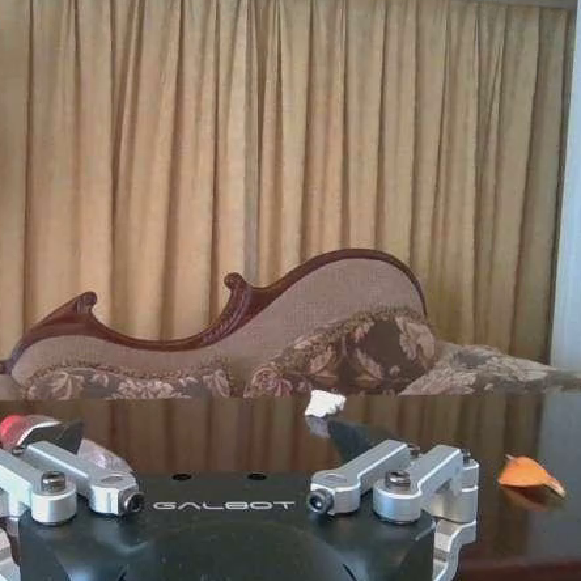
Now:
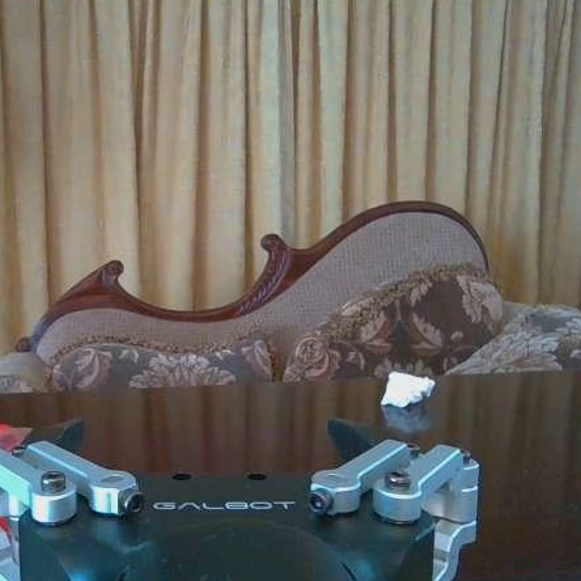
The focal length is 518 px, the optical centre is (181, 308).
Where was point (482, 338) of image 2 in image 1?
[416, 372]
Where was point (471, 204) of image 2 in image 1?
[415, 254]
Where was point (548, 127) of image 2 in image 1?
[482, 188]
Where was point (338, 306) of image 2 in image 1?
[291, 341]
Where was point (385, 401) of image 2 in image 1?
[308, 411]
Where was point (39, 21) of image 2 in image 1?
[28, 69]
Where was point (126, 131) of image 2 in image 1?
[104, 173]
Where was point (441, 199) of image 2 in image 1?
[388, 248]
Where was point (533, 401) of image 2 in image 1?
[419, 414]
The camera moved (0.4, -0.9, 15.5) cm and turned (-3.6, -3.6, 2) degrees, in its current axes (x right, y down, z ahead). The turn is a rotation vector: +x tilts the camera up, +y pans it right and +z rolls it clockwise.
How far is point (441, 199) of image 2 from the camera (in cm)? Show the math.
Same point in image 1: (388, 248)
Lens distortion: small
With the camera's turn undone = (388, 248) rotated by (3.6, 3.6, -2) degrees = (426, 204)
Shift in x = 426 - 441 = -15 px
Pixels from centre = 426 - 181 = 245 px
Depth = (focal length * move right - pixels from centre * move ahead) / shift = (518 * 0.4 - 245 * 15.5) / (-15) = (207.2 - 3797.5) / (-15) = -3590.3 / (-15) = 239.4 cm
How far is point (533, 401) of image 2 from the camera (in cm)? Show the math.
Same point in image 1: (419, 414)
Lens distortion: small
With the camera's turn undone = (419, 414) rotated by (3.6, 3.6, -2) degrees = (460, 374)
Shift in x = 460 - 533 = -73 px
Pixels from centre = 460 - 181 = 279 px
Depth = (focal length * move right - pixels from centre * move ahead) / shift = (518 * 0.4 - 279 * 15.5) / (-73) = (207.2 - 4324.5) / (-73) = -4117.3 / (-73) = 56.4 cm
